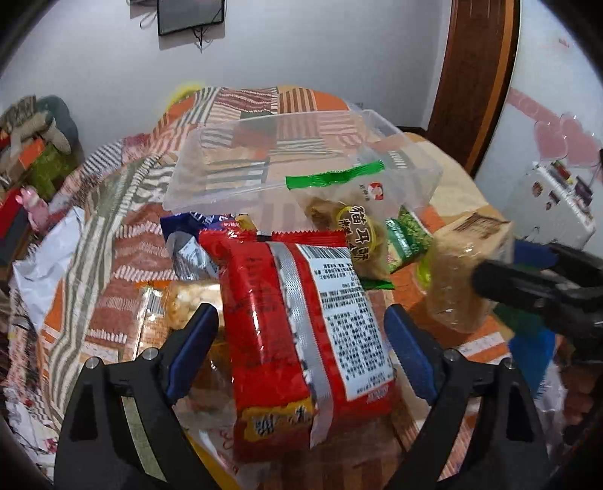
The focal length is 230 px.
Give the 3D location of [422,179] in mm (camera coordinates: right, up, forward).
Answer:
(116, 62, 197)

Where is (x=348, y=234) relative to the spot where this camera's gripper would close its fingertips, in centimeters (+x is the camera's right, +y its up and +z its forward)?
(3.1, 4.1, 2.4)

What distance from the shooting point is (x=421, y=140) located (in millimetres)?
363

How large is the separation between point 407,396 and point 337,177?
0.165 metres

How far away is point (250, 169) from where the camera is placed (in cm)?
30.7

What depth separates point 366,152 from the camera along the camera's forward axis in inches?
12.65

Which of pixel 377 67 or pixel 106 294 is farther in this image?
pixel 377 67

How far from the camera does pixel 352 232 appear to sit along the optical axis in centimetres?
15.4

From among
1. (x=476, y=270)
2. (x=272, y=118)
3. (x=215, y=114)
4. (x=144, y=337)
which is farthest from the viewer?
(x=215, y=114)

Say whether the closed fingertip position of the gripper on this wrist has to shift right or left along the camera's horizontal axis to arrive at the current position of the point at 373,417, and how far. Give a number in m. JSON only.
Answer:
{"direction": "right", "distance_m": 0.035}

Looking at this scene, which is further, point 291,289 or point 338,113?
point 338,113

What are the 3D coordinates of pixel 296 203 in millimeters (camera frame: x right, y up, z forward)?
(-5, 33, 186)

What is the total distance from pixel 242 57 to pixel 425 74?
1.627m

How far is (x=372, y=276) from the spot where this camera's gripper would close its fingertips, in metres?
0.075

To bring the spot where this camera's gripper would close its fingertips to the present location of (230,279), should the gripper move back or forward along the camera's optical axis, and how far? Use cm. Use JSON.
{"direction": "back", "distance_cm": 3.1}

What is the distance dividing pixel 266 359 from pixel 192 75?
1.605 m

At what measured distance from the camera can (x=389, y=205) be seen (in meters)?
0.218

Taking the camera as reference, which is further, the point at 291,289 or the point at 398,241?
the point at 398,241

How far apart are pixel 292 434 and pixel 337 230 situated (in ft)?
0.426

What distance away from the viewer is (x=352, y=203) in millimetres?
154

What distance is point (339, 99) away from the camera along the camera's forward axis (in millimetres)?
655

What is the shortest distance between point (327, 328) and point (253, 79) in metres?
1.626

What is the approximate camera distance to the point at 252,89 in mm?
672

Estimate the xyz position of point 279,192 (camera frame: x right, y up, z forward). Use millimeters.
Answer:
(-18, 39, 175)

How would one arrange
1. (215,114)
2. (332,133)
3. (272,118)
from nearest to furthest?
1. (272,118)
2. (332,133)
3. (215,114)

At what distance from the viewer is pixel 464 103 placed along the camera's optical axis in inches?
52.67

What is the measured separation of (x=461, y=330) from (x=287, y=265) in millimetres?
105
